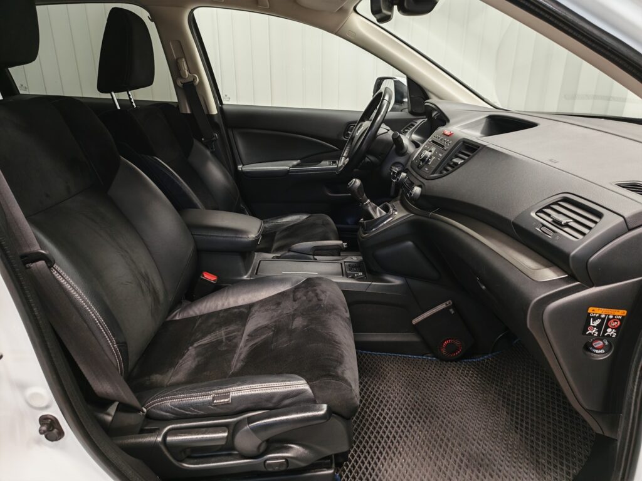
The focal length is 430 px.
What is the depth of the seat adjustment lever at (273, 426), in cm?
72.8
